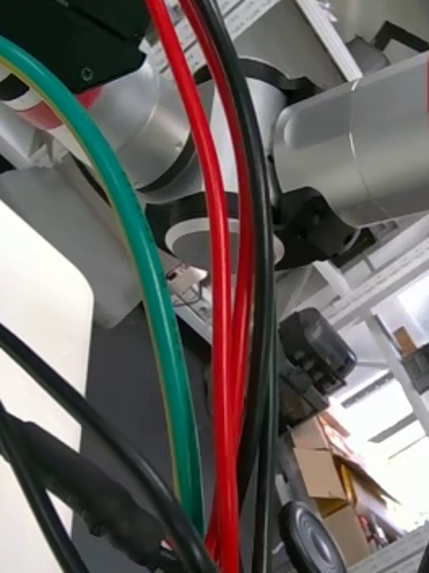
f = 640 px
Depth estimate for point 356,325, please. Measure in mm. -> 3117 millimetres
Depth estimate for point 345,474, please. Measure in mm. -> 2507 millimetres
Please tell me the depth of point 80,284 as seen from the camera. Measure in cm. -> 94.9 centimetres
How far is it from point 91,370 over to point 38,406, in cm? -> 168.7 centimetres
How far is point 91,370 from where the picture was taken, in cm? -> 233.5 centimetres
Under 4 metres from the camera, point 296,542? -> Yes
